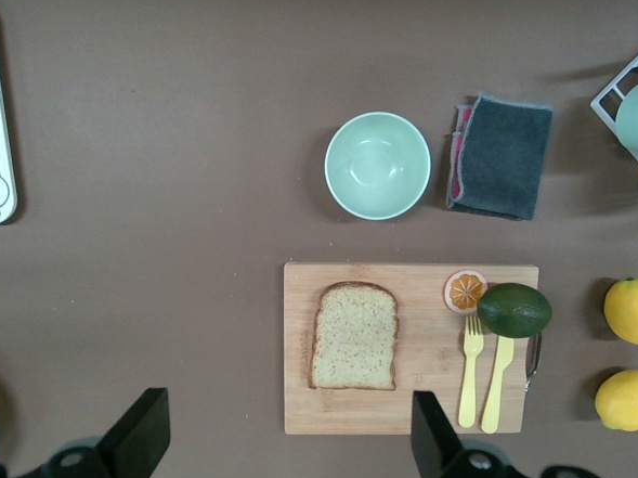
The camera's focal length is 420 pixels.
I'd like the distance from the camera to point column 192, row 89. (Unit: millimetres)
508 mm.
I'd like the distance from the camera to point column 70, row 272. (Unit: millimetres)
540 mm.
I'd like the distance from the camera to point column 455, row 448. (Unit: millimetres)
113 mm.
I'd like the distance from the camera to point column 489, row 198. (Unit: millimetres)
499 mm.
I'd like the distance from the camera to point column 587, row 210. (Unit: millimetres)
535 mm.
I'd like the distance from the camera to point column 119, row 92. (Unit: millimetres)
507 mm.
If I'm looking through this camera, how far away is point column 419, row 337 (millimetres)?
546 mm.
